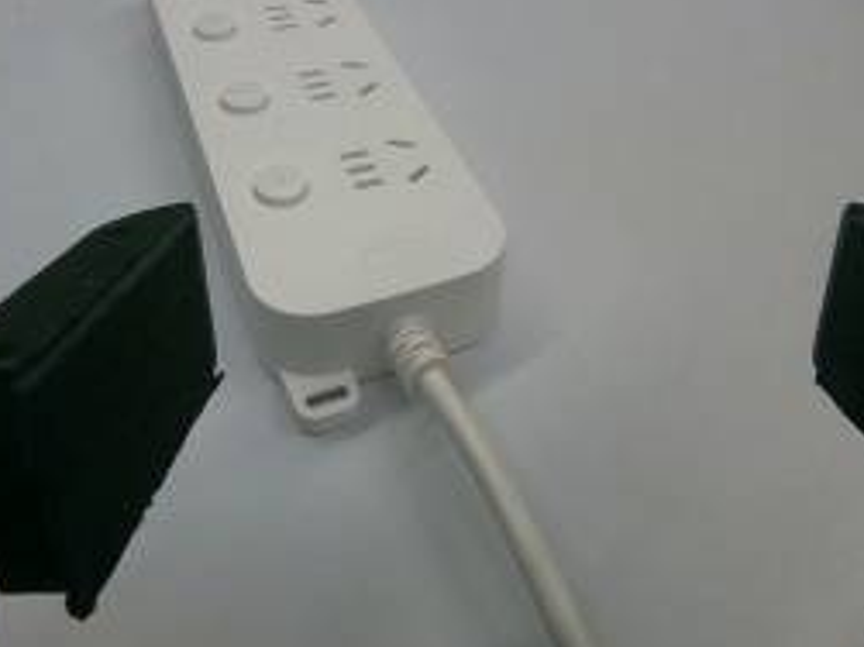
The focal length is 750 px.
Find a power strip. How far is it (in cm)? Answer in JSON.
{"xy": [366, 228], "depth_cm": 19.1}
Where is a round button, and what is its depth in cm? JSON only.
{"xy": [280, 184], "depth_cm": 19.8}
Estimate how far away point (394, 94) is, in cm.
23.1
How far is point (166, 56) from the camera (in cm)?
25.7
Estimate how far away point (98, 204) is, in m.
0.231
